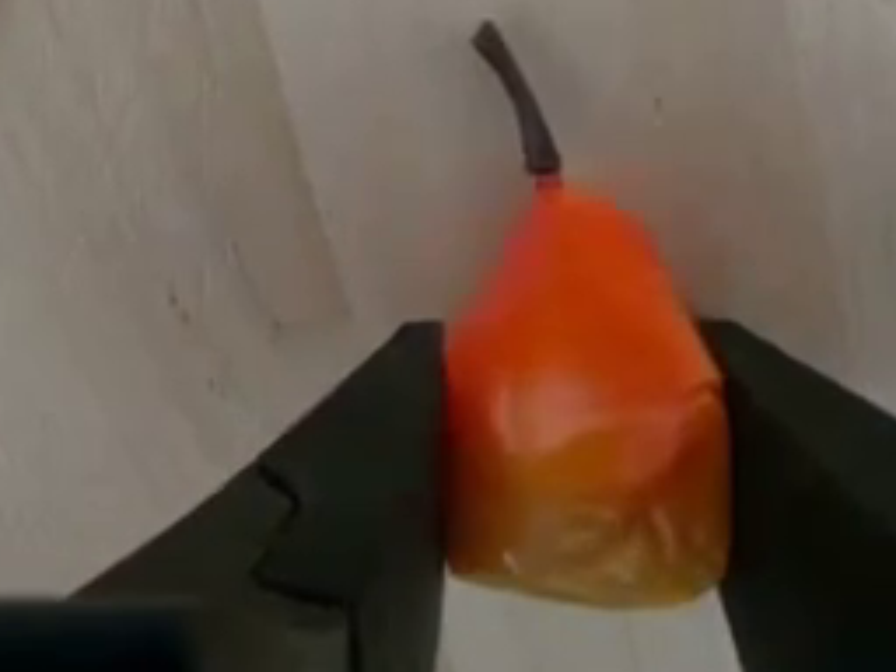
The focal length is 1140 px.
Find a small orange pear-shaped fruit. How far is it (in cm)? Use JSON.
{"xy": [579, 404], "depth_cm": 8.6}
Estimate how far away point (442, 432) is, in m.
0.09
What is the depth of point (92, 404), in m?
0.12
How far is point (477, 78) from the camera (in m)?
0.11
